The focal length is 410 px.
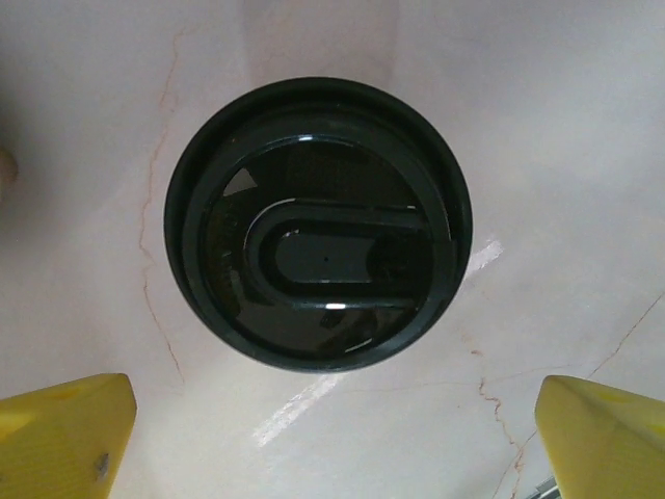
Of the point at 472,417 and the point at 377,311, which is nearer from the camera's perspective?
the point at 377,311

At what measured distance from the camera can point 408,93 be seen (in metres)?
0.190

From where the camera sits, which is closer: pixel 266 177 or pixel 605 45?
pixel 266 177

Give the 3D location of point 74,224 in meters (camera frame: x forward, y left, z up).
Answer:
(0.210, 0.133, 0.013)

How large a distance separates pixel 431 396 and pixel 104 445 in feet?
0.654

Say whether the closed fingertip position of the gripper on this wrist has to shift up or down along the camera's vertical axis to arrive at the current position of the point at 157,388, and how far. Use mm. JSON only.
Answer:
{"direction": "down", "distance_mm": 49}

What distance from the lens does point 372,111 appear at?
0.103 meters

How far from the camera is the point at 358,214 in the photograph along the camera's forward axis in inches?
3.96

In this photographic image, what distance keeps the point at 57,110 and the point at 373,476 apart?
0.904 ft

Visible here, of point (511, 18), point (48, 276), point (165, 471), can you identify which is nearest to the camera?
point (511, 18)

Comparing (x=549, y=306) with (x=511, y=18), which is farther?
(x=549, y=306)

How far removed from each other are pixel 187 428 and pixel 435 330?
0.164m

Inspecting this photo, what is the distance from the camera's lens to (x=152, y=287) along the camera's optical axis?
0.222 meters

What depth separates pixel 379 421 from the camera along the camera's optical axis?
0.251 m

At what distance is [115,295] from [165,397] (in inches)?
2.76

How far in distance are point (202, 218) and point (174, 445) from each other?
21.3 cm

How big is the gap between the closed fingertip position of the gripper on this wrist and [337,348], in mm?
24

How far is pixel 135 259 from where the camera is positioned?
0.217 m

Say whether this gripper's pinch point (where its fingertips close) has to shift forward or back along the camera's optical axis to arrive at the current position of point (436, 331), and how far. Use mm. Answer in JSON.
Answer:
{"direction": "forward", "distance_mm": 137}

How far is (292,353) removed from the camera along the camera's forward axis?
0.398 ft

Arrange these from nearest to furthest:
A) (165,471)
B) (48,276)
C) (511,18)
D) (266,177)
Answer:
(266,177)
(511,18)
(48,276)
(165,471)

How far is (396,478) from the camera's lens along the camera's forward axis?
0.870 ft

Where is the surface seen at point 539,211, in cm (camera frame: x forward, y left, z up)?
(20.9, -10.8, 2.0)

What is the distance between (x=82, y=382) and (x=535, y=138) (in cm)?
20.6

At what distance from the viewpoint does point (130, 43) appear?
183 mm

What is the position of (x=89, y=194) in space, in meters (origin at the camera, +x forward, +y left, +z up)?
(0.206, 0.122, 0.028)

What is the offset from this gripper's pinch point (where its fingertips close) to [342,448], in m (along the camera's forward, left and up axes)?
(0.163, -0.006, -0.092)
